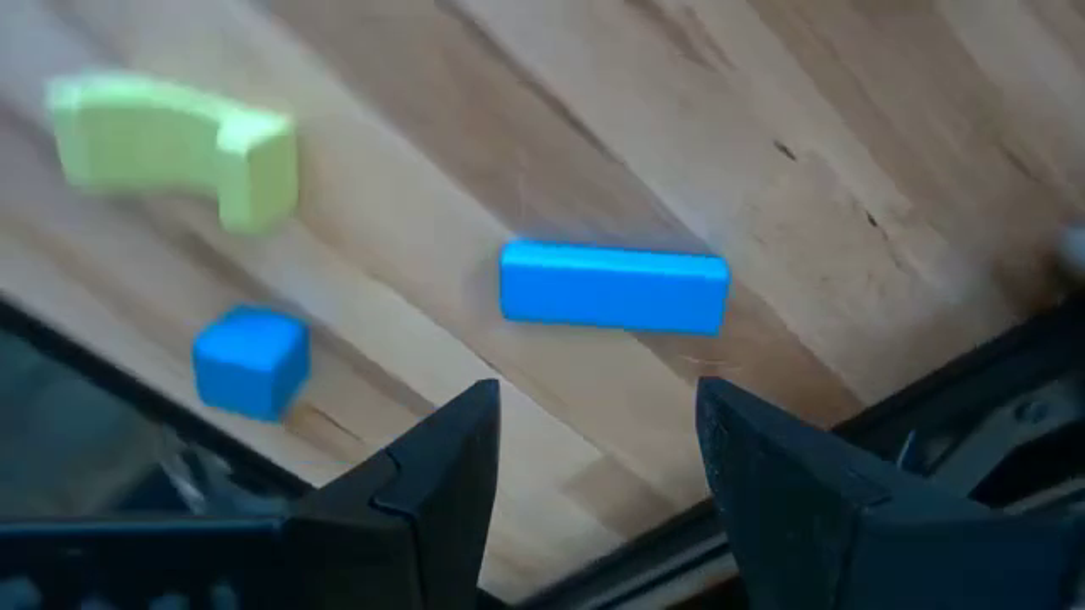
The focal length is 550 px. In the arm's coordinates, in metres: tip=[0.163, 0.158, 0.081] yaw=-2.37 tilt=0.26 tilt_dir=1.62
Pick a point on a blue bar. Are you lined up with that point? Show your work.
Blue bar: pixel (614, 283)
Going straight down, the gripper lands at: (633, 214)
Gap right in the image: about -0.005 m
Gap up in the image: about -0.018 m
Image right, in the arm's axes = (cos(yaw), sin(yaw)) = (cos(-2.37), sin(-2.37)) = (-0.717, -0.697)
Image up, in the arm's axes = (-sin(yaw), cos(yaw)) = (0.697, -0.717)
Move = gap right * image right + gap up * image up = -0.005 * (-0.717, -0.697) + (-0.018) * (0.697, -0.717) = (-0.009, 0.016) m
Target = tip + move = (0.163, 0.158) + (-0.009, 0.016) = (0.154, 0.174) m
Distance to move = sqrt((-0.009)^2 + 0.016^2) = 0.018 m
Lined up (within 0.02 m)? 0.018 < 0.02, so yes
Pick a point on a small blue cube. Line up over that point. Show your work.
Small blue cube: pixel (250, 360)
Going straight down, the gripper lands at: (633, 214)
Gap right in the image: about -0.136 m
Gap up in the image: about -0.051 m
Image right, in the arm's axes = (cos(yaw), sin(yaw)) = (cos(-2.37), sin(-2.37)) = (-0.717, -0.697)
Image up, in the arm's axes = (-sin(yaw), cos(yaw)) = (0.697, -0.717)
Move = gap right * image right + gap up * image up = -0.136 * (-0.717, -0.697) + (-0.051) * (0.697, -0.717) = (0.062, 0.131) m
Target = tip + move = (0.163, 0.158) + (0.062, 0.131) = (0.225, 0.289) m
Distance to move = sqrt(0.062^2 + 0.131^2) = 0.145 m
Lined up to begin with (within 0.02 m)? 0.145 >= 0.02, so no
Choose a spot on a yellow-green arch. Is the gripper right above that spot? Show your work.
Yellow-green arch: pixel (175, 144)
Going straight down, the gripper lands at: (633, 214)
Gap right in the image: about -0.147 m
Gap up in the image: about 0.026 m
Image right, in the arm's axes = (cos(yaw), sin(yaw)) = (cos(-2.37), sin(-2.37)) = (-0.717, -0.697)
Image up, in the arm's axes = (-sin(yaw), cos(yaw)) = (0.697, -0.717)
Move = gap right * image right + gap up * image up = -0.147 * (-0.717, -0.697) + 0.026 * (0.697, -0.717) = (0.124, 0.084) m
Target = tip + move = (0.163, 0.158) + (0.124, 0.084) = (0.287, 0.242) m
Distance to move = sqrt(0.124^2 + 0.084^2) = 0.150 m
Lined up (within 0.02 m)? 0.150 >= 0.02, so no
